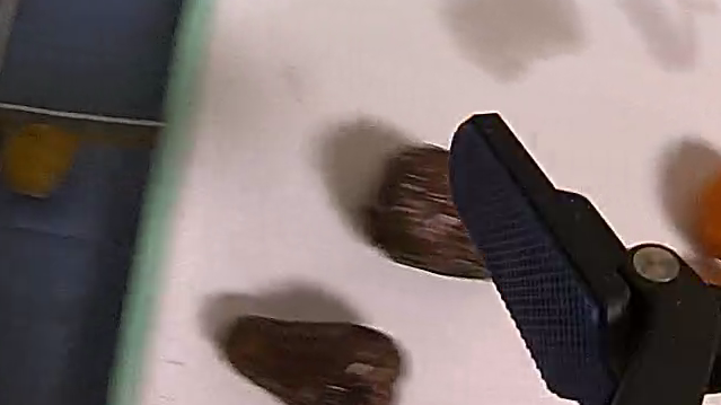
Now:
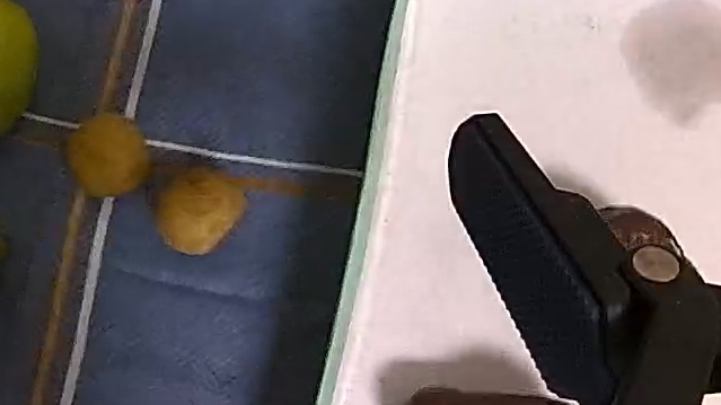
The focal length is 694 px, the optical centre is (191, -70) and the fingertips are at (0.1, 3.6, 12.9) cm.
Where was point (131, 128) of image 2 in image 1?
out of view
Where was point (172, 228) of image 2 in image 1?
[17, 177]
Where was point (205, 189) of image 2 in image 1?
[46, 143]
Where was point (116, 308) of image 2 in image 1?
out of view
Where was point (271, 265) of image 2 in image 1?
[102, 207]
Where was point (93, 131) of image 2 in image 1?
out of view
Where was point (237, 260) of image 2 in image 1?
[73, 203]
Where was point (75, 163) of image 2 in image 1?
out of view
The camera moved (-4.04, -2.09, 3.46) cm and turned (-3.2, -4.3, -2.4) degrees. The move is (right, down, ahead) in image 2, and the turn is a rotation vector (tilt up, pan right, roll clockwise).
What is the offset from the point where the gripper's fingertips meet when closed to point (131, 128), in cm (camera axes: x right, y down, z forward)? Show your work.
Match in image 1: out of view, so can't triangulate
Estimated depth ≈ 21.0 cm
Right of the camera ≈ -1.9 cm
Down from the camera ≈ 6.2 cm
Offset = (right, down, depth) - fingertips = (-1.9, 6.2, 21.0) - (0.1, 3.6, 12.9) = (-2.0, 2.6, 8.1) cm
Is that point where the fingertips would close? no
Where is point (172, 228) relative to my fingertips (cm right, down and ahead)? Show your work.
Match in image 1: (17, 177)
Lens distortion: too large to triangulate
Estimated depth ≈ 18.8 cm
Right of the camera ≈ -0.6 cm
Down from the camera ≈ 8.6 cm
Offset = (right, down, depth) - fingertips = (-0.6, 8.6, 18.8) - (0.1, 3.6, 12.9) = (-0.7, 5.0, 5.9) cm
Is that point where the fingertips would close? no
